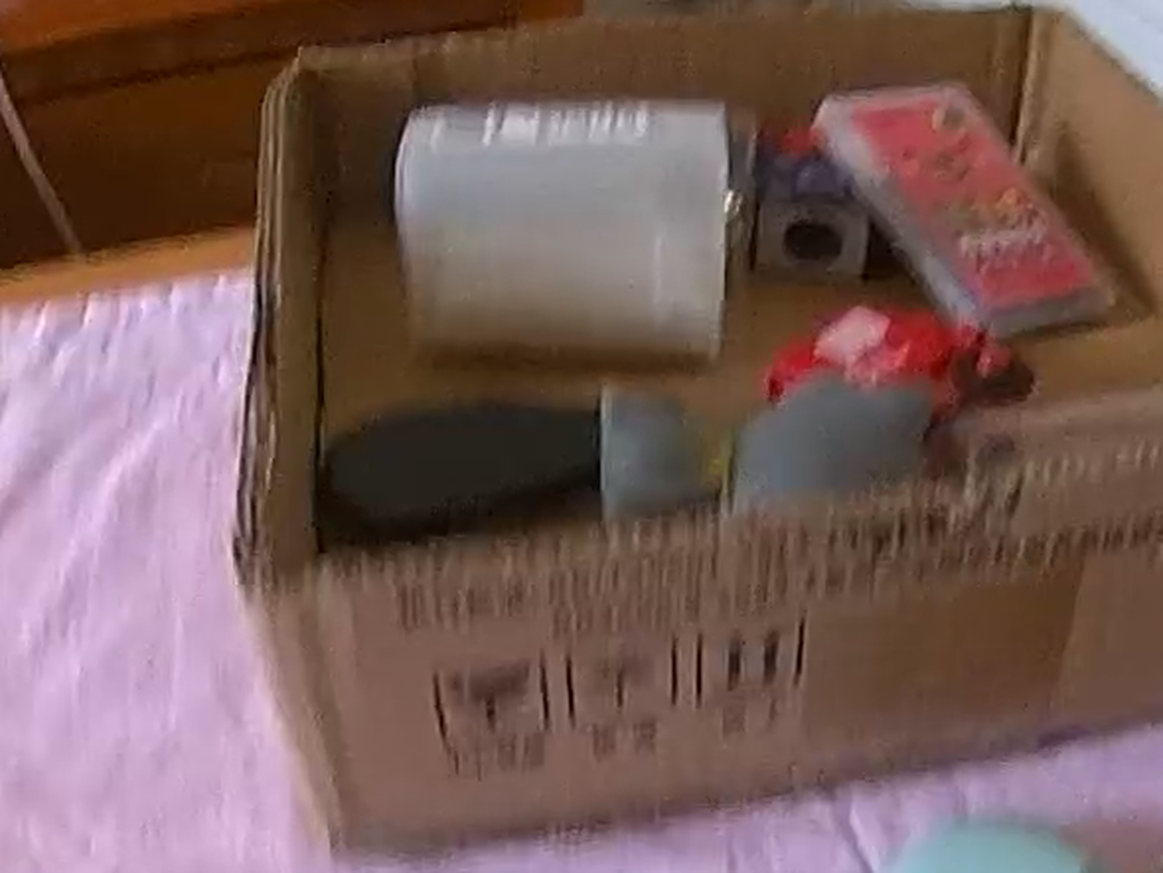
(1) To slide the red toy to the nearest side edge of the photo, which way should it move, right or left?
Solution: right
(2) If the camera had to face away from the cardboard box at pixel 853,623, which way would it rotate, left or right?
Solution: left
